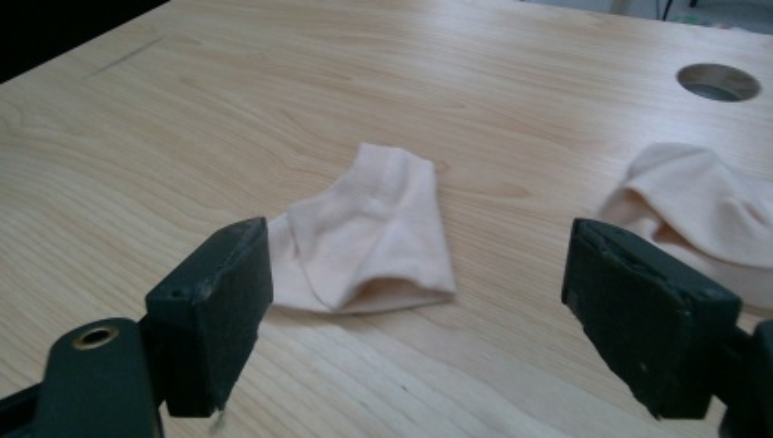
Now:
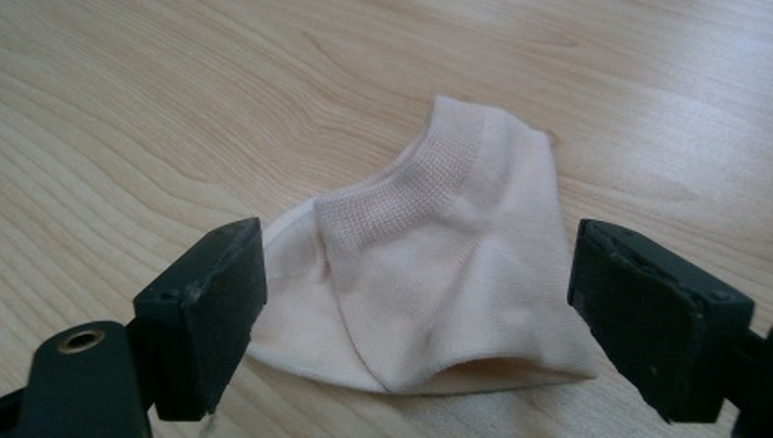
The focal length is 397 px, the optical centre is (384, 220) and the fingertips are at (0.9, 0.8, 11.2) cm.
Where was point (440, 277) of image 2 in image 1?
[364, 247]
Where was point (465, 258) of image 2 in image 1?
[379, 234]
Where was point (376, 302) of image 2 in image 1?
[326, 265]
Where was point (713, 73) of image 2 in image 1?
[550, 120]
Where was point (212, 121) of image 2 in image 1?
[219, 171]
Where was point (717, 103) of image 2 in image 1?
[550, 138]
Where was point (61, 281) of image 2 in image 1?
[123, 275]
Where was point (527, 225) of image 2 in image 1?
[416, 213]
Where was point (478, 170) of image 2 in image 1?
[386, 184]
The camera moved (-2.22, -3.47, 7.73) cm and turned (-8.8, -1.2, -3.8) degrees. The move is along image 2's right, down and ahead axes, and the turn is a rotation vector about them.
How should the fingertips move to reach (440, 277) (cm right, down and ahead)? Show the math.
Match in image 1: (364, 247)
Lens distortion: small
Without the rotation = (364, 247) rotated by (8.8, 1.2, 3.8) degrees = (373, 185)
Shift in y = 185 - 277 = -92 px
Pixels from centre = 185 - 220 = -35 px
Depth = (focal length * move down - pixels from centre * move ahead) / shift = (397 * (-3.47) - (-35) * 7.73) / (-92) = (-1377.59 - (-270.55)) / (-92) = -1107.04 / (-92) = 12.0 cm
Right of the camera = (x - centre x) * depth / focal length = (440 - 384) * 12.0 / 397 = 1.7 cm
Down from the camera = (y - centre y) * depth / focal length = (277 - 220) * 12.0 / 397 = 1.7 cm
Offset = (right, down, depth) - fingertips = (1.7, 1.7, 12.0) - (0.9, 0.8, 11.2) = (0.8, 0.9, 0.8) cm
Between the fingers? maybe
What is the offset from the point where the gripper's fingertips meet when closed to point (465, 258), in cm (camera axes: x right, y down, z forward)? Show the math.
Match in image 1: (379, 234)
Lens distortion: small
Without the rotation = (379, 234) rotated by (8.8, 1.2, 3.8) degrees = (388, 173)
Shift in y = 173 - 258 = -85 px
Pixels from centre = 173 - 220 = -47 px
Depth = (focal length * move down - pixels from centre * move ahead) / shift = (397 * (-3.47) - (-47) * 7.73) / (-85) = (-1377.59 - (-363.31)) / (-85) = -1014.28 / (-85) = 11.9 cm
Right of the camera = (x - centre x) * depth / focal length = (465 - 384) * 11.9 / 397 = 2.4 cm
Down from the camera = (y - centre y) * depth / focal length = (258 - 220) * 11.9 / 397 = 1.1 cm
Offset = (right, down, depth) - fingertips = (2.4, 1.1, 11.9) - (0.9, 0.8, 11.2) = (1.5, 0.3, 0.7) cm
Between the fingers? maybe
